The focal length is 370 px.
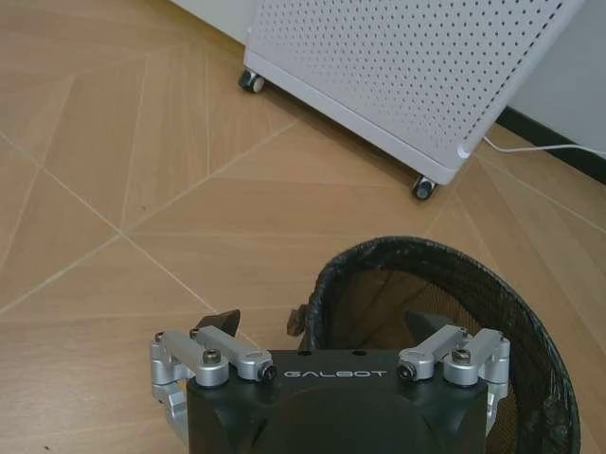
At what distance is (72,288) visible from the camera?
0.519m

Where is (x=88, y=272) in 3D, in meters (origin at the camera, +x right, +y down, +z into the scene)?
(-0.315, 0.060, 0.538)

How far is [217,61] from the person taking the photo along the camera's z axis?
0.962 metres

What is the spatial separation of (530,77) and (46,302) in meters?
1.226

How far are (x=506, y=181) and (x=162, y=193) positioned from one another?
32.39 inches

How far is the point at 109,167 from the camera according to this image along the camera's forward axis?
2.172 feet

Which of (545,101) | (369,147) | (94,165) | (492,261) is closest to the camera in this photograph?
(94,165)

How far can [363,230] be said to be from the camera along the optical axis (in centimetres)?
72.1

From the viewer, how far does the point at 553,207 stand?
0.927 metres

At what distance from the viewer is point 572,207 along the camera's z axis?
948mm

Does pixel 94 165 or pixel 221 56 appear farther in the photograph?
pixel 221 56

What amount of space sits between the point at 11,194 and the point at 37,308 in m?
0.215

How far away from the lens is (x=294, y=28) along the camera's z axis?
75.6cm

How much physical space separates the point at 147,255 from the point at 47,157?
0.272 meters

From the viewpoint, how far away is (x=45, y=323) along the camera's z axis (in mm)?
484

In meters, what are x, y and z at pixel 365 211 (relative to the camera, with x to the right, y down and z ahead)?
(0.121, -0.041, 0.753)

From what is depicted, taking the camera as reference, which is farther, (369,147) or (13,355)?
(369,147)
